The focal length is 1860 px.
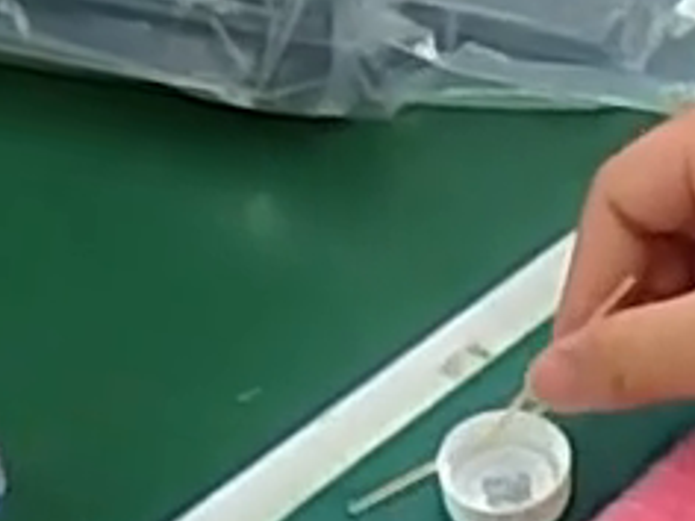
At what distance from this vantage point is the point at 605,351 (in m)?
0.411

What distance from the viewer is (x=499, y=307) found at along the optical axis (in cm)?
49.3

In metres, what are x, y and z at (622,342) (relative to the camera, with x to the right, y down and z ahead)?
(0.060, 0.018, 0.406)

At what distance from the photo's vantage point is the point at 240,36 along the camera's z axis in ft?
1.919

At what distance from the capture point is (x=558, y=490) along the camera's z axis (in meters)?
0.432

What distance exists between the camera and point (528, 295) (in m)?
0.492

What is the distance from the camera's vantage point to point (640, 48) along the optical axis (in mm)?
578

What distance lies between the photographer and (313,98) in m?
0.583

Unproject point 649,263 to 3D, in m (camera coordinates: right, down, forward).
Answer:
(0.070, 0.001, 0.432)

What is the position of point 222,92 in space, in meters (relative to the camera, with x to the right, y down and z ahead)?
(-0.038, -0.052, 0.584)

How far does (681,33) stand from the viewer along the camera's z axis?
589 mm

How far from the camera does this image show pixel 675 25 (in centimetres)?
59.0
